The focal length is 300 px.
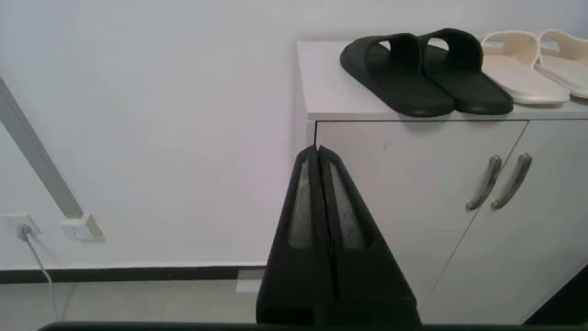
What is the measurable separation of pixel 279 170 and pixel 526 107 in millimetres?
459

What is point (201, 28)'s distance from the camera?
500 mm

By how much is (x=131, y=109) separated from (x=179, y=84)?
0.112 m

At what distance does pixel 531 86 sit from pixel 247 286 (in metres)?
0.828

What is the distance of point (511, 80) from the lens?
0.350 metres

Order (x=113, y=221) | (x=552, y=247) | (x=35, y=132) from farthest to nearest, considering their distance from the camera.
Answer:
(x=113, y=221), (x=35, y=132), (x=552, y=247)

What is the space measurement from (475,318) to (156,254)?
0.800m

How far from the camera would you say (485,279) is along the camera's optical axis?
1.742ft

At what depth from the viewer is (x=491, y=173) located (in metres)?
0.360

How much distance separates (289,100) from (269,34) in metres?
0.122

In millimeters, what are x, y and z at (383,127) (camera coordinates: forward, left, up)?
(314, -96, 44)

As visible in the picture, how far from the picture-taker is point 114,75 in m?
0.536

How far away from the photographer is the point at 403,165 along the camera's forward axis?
1.147ft

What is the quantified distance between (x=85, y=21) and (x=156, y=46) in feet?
0.363

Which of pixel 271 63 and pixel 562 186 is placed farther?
pixel 271 63

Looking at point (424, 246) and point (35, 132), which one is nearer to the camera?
point (424, 246)

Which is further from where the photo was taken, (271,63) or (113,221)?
(113,221)

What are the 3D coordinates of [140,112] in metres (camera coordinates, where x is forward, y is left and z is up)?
(0.580, 0.295, 0.110)

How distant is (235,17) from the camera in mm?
494

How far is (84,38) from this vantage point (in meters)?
0.497

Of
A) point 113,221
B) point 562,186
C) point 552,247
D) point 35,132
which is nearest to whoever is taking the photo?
point 562,186

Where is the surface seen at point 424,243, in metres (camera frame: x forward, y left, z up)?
(0.452, -0.199, -0.112)

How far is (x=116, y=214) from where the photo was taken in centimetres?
73.9
